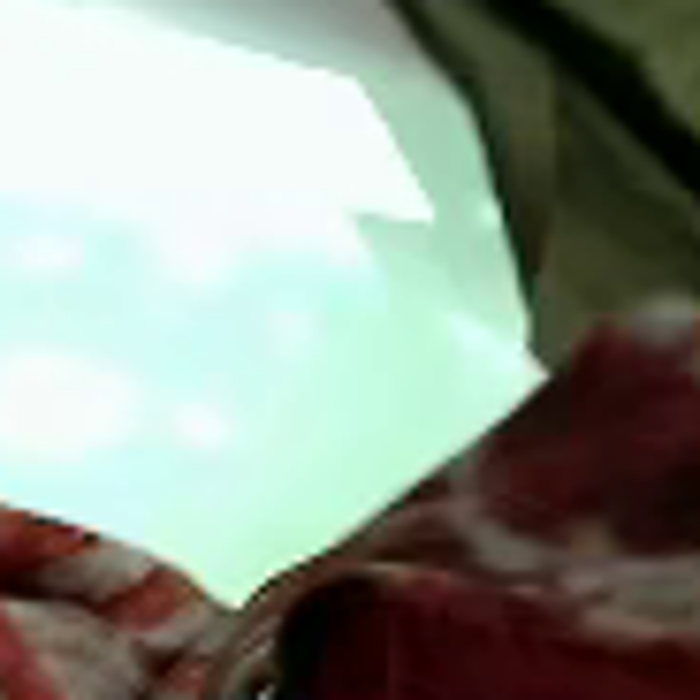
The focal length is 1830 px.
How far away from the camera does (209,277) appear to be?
401mm

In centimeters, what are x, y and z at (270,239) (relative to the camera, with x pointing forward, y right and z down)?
(40.8, -1.8, -2.4)

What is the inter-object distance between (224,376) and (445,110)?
84 mm

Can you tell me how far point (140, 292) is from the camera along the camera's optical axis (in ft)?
1.292

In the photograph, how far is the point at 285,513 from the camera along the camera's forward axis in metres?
0.401

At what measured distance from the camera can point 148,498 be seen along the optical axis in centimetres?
38.8

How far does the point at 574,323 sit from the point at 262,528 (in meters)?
0.094

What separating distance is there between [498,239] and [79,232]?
0.102 meters

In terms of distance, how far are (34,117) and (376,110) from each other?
81 millimetres

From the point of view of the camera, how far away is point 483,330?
0.428 metres

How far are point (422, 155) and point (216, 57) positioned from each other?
54mm

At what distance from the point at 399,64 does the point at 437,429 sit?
0.085 m

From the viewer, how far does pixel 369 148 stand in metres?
0.421

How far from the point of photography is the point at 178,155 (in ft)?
1.316

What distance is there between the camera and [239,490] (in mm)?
397

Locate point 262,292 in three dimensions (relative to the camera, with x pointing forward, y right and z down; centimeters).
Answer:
(40.6, -1.9, -1.3)

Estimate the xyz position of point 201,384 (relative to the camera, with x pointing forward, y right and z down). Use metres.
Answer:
(0.397, -0.032, 0.007)

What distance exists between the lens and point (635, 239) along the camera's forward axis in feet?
1.461
